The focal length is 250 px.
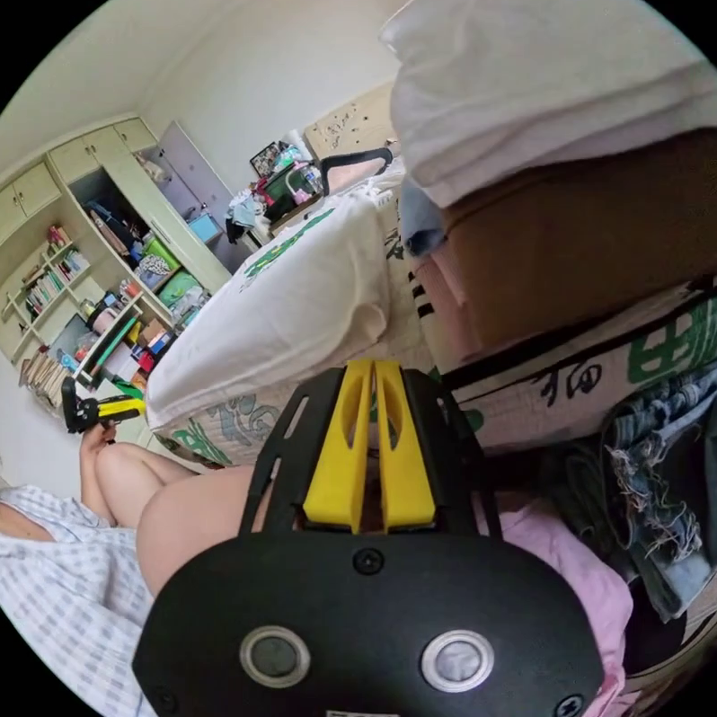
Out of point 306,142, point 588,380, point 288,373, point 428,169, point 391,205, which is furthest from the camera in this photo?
point 306,142

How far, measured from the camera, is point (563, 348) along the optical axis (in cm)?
13.1

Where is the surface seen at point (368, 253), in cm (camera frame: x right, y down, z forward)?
(1.0, -10.6, 24.3)

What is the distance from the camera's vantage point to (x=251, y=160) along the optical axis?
1.930 metres

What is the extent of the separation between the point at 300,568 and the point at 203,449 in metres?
0.476

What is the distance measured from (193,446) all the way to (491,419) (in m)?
0.500

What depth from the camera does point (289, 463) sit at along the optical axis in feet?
0.231

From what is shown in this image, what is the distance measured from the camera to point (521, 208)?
78 millimetres

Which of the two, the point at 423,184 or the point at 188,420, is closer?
the point at 423,184

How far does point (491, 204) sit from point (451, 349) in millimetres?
99

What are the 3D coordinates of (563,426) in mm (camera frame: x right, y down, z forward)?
(193, 63, 184)

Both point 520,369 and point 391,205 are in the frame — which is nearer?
point 520,369

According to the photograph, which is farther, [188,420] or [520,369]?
[188,420]

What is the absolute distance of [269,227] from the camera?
2014 millimetres

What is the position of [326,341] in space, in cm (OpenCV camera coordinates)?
(-2.8, -1.4, 21.6)

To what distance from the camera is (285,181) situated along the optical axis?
69.29 inches

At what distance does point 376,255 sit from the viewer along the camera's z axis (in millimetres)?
234

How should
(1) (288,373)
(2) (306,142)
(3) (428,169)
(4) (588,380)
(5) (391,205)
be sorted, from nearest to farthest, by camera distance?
(3) (428,169), (4) (588,380), (1) (288,373), (5) (391,205), (2) (306,142)

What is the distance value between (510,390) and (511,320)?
99 mm

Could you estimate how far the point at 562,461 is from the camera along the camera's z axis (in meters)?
0.255

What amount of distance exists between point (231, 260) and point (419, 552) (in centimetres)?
333.1

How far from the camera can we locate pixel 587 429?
20.3 centimetres
